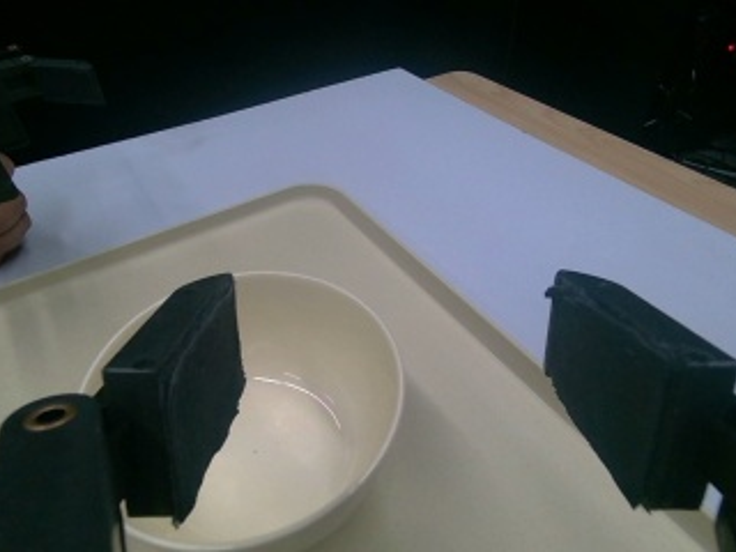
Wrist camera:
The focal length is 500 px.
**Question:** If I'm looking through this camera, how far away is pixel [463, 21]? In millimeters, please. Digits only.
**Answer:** 1179

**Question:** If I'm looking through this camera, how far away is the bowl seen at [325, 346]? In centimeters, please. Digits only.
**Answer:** 24.5

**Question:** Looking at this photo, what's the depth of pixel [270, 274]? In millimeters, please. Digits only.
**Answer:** 231

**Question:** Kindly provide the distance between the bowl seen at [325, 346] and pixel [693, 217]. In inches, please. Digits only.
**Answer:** 11.8

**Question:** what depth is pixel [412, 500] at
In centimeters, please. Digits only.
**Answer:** 21.8

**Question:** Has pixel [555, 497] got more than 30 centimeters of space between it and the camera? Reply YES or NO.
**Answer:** NO.

